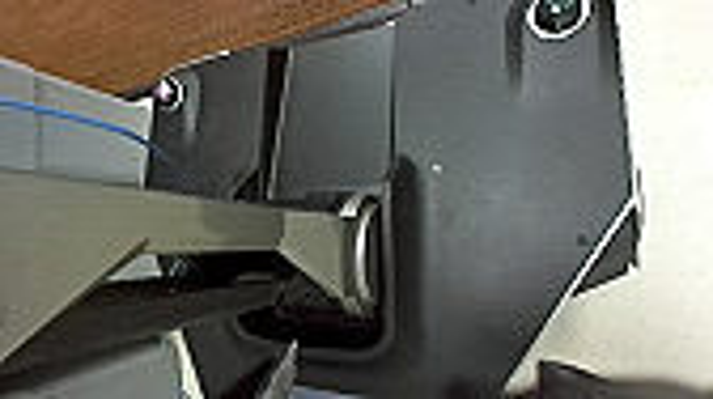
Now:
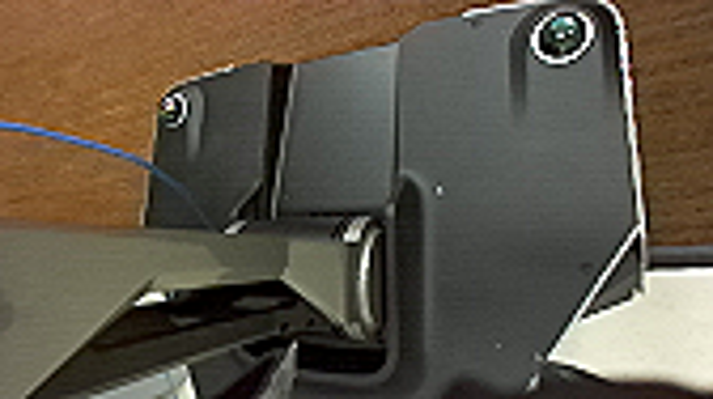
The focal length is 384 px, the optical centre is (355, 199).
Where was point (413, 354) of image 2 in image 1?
[411, 330]
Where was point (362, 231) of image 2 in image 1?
[358, 208]
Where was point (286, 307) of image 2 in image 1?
[282, 279]
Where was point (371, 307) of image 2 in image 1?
[367, 281]
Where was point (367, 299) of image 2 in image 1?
[363, 273]
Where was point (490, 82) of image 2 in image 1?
[486, 59]
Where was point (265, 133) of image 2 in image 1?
[261, 115]
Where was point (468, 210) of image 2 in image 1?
[465, 187]
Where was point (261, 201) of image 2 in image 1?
[258, 182]
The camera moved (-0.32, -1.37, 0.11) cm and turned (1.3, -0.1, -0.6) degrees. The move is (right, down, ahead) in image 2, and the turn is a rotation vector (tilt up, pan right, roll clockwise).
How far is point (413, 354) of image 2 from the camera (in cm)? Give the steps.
Match in image 1: (411, 330)
Lens distortion: small
With the camera's turn undone = (411, 330) rotated by (-1.3, 0.1, 0.6) degrees = (411, 340)
Disparity in y = 340 - 354 = -14 px
Pixels from centre = 340 - 199 = 141 px
Depth = (focal length · move down - pixels from centre · move ahead) / disparity = (384 · (-1.37) - 141 · 0.11) / (-14) = (-526.08 - 15.51) / (-14) = -541.59 / (-14) = 38.7 cm
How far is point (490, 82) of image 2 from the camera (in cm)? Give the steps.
Match in image 1: (486, 59)
Lens distortion: small
With the camera's turn undone = (486, 59) rotated by (-1.3, 0.1, 0.6) degrees = (487, 70)
Disparity in y = 70 - 82 = -12 px
Pixels from centre = 70 - 199 = -129 px
Depth = (focal length · move down - pixels from centre · move ahead) / disparity = (384 · (-1.37) - (-129) · 0.11) / (-12) = (-526.08 - (-14.19)) / (-12) = -511.89 / (-12) = 42.7 cm
